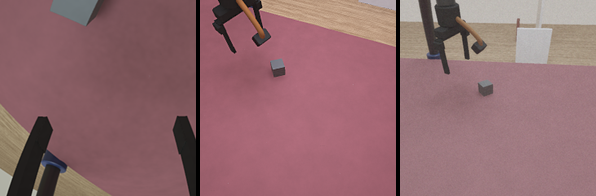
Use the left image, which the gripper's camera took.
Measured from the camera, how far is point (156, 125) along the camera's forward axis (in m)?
0.29

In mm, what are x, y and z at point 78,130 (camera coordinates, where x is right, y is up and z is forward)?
(-43, -71, 347)

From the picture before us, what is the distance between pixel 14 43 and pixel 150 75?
21.7 centimetres

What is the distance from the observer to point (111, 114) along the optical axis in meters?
0.29

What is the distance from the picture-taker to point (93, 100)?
0.28 metres

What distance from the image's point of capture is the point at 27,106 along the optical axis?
1.076 ft

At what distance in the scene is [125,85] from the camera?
24.2cm

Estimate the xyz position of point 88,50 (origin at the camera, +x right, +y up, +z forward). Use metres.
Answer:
(-0.014, 0.065, 0.214)

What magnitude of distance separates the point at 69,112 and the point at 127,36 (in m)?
0.18

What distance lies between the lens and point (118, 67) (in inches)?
8.78

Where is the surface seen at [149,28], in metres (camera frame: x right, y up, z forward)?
(0.060, 0.084, 0.176)

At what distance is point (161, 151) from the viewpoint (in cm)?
34.4

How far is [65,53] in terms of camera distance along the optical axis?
225 mm

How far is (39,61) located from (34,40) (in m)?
0.04

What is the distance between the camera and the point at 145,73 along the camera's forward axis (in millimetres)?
219
